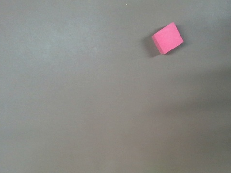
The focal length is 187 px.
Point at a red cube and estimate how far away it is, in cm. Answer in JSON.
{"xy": [167, 38], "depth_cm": 49.7}
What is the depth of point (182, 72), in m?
0.581
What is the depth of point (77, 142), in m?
0.670
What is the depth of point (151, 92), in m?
0.604
